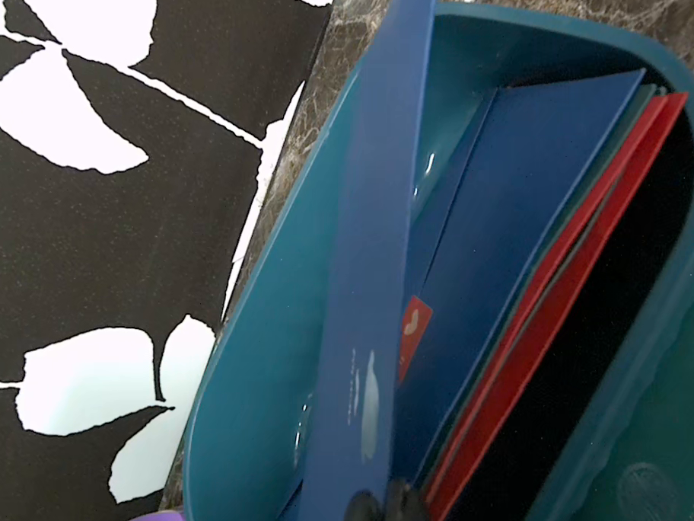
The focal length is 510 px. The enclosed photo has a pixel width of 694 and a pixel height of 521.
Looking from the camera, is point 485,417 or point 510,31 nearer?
point 485,417

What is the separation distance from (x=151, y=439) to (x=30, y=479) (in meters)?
0.079

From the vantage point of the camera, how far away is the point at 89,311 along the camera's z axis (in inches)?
14.55

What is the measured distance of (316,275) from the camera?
0.265 m

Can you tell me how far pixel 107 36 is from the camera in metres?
0.331

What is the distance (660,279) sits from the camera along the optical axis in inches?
4.95

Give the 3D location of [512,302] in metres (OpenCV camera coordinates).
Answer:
(0.050, 0.011, 0.151)

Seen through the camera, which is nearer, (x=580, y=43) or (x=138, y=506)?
(x=580, y=43)

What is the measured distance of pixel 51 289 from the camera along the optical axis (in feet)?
1.154

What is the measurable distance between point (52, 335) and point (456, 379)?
0.997 feet

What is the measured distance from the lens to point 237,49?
0.385m

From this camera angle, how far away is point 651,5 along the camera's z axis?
0.205m

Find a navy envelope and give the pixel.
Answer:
(383,221)

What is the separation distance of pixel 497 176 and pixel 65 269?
0.970 ft

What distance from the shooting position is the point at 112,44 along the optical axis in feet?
1.095

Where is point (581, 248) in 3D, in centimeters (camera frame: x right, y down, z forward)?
(6.6, -0.3, 14.0)

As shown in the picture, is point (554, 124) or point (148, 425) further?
point (148, 425)

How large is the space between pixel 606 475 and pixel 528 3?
0.207m

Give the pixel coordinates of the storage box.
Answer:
(549, 19)
